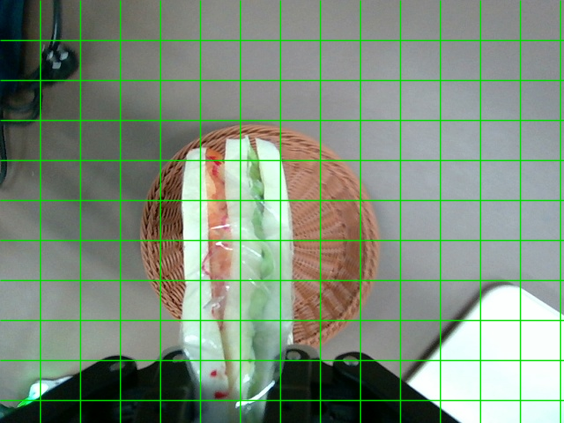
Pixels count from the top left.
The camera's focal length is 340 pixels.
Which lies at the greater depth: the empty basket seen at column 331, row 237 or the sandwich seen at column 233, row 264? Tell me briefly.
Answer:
the empty basket
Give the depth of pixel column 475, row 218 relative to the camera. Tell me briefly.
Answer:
Its depth is about 43.0cm.
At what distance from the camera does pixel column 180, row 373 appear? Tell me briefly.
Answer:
About 10.7cm.
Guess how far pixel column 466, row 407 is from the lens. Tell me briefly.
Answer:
48.7cm, roughly.
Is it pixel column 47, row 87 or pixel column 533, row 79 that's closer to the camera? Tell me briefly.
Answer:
Pretty sure it's pixel column 533, row 79.
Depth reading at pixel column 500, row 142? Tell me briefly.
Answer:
It's roughly 40.7cm from the lens.
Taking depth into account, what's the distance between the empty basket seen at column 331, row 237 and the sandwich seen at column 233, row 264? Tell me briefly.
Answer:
Straight line: 32.1cm.
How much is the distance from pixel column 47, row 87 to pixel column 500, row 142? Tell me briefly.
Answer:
Around 58.3cm.
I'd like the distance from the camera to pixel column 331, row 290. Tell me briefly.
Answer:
I'd estimate 45.4cm.
